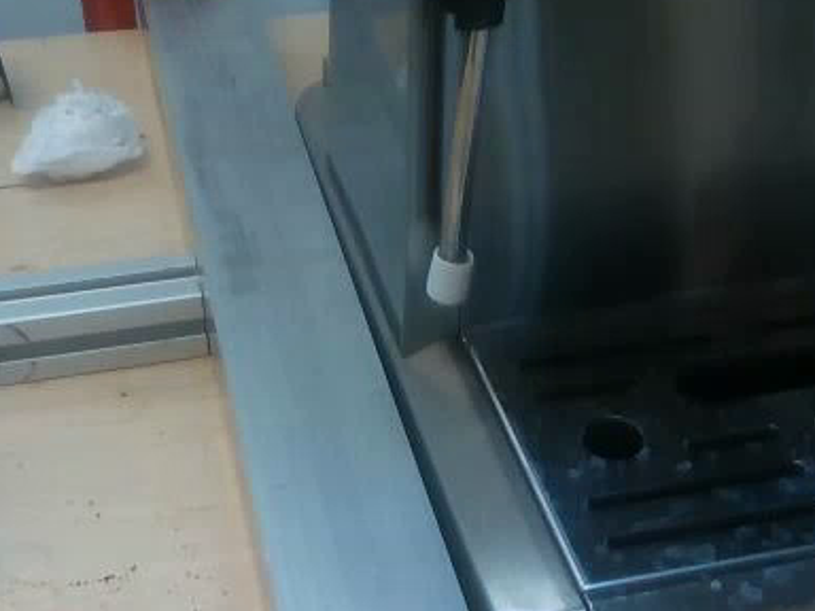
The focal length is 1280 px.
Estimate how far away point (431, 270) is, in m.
0.39
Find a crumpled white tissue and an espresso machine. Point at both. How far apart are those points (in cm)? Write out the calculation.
Crumpled white tissue: at (77, 136), depth ≈ 55.8 cm
Espresso machine: at (695, 272), depth ≈ 42.3 cm
Offset across the image ≈ 24.7 cm
Depth offset = 55.8 − 42.3 = 13.5 cm
Total distance = √(offset across the image² + depth offset²) = √(24.7² + 13.5²) = 28.1 cm
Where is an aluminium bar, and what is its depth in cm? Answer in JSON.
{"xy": [302, 419], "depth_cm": 39.6}
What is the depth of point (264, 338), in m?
0.42
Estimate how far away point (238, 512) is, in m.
0.44
